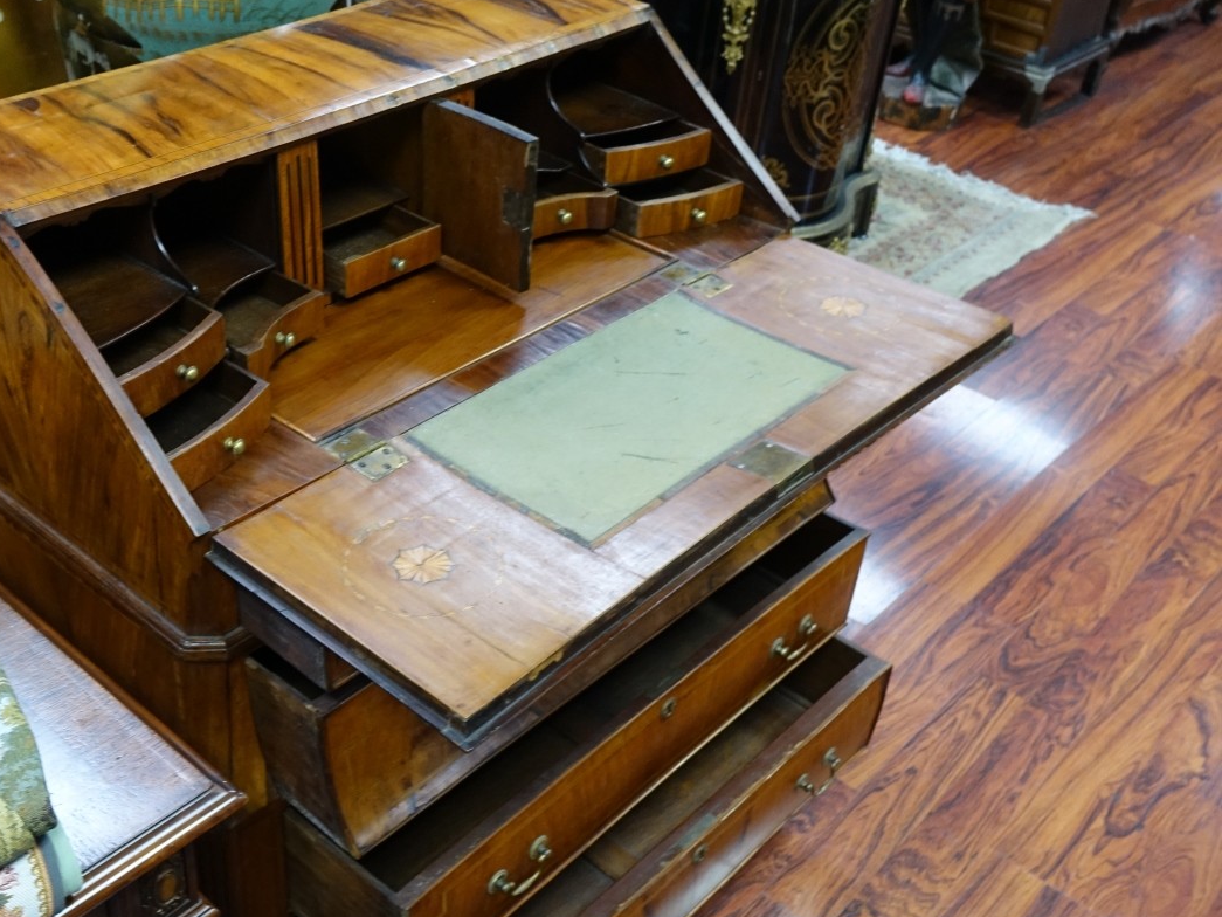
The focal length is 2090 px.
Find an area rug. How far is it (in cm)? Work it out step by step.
Pixel: (951, 223)
Opposite edges: (876, 215), (1091, 218)
Size in the image = sqrt((1091 - 876)^2 + (218 - 215)^2) = 215 px
Real size: about 48.8 cm
Distance = focal length * real size / size in the image = 2090 * 48.8 / 215 = 474.4 cm
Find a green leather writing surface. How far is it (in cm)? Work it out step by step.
Pixel: (625, 415)
Opposite edges: (451, 466), (839, 365)
Size in the image = sqrt((839 - 451)^2 + (466 - 365)^2) = 401 px
Real size: about 42.7 cm
Distance = focal length * real size / size in the image = 2090 * 42.7 / 401 = 222.6 cm
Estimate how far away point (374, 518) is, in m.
2.06
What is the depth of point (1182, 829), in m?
2.99
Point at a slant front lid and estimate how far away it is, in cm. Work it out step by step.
Pixel: (593, 471)
Opposite edges: (302, 624), (981, 309)
Size in the image = sqrt((981 - 302)^2 + (624 - 309)^2) = 749 px
Real size: about 76.4 cm
Distance = focal length * real size / size in the image = 2090 * 76.4 / 749 = 213.2 cm
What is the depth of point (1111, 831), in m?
2.98
